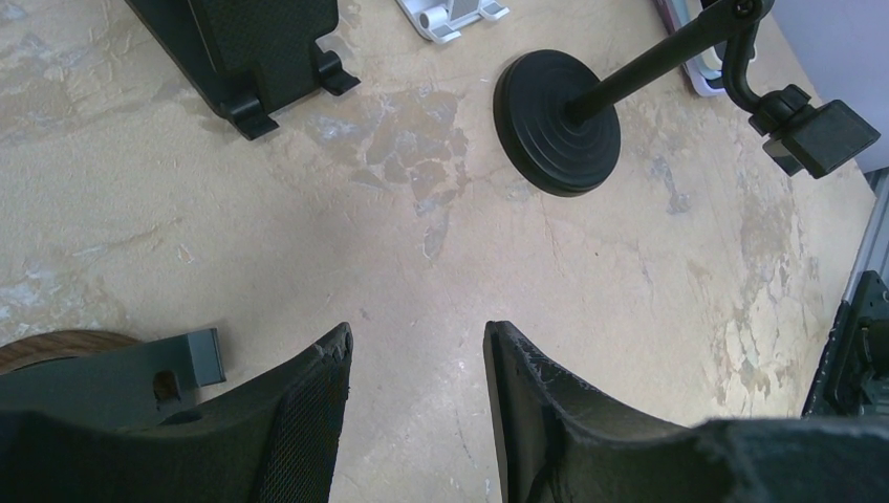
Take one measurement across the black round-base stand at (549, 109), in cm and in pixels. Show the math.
Real size ≈ 10.8 cm
Endpoints: (523, 56), (590, 190)
Size in the image = sqrt((590 - 523)^2 + (190 - 56)^2) = 150 px
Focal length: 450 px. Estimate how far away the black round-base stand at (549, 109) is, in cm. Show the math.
Depth = focal length * real size / size in the image = 450 * 10.8 / 150 = 32.4 cm
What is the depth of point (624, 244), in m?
0.358
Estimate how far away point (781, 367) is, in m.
0.433
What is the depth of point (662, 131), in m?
0.407
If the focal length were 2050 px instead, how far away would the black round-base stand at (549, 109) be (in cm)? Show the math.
Depth = focal length * real size / size in the image = 2050 * 10.8 / 150 = 147.6 cm
